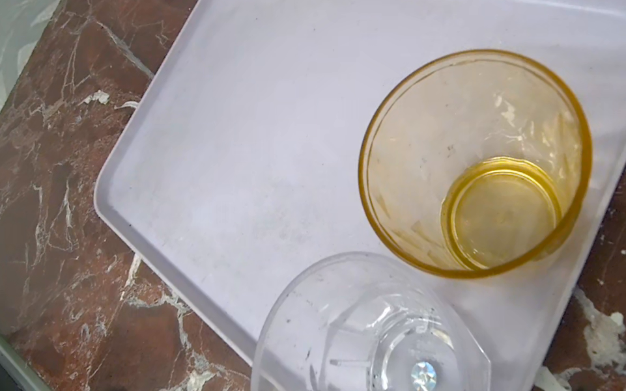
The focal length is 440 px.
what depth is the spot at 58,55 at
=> 58.4 cm
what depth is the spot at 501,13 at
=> 26.5 cm
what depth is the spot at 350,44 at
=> 32.4 cm
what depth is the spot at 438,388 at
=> 22.2 cm
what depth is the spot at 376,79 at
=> 30.3 cm
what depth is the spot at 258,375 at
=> 18.0 cm
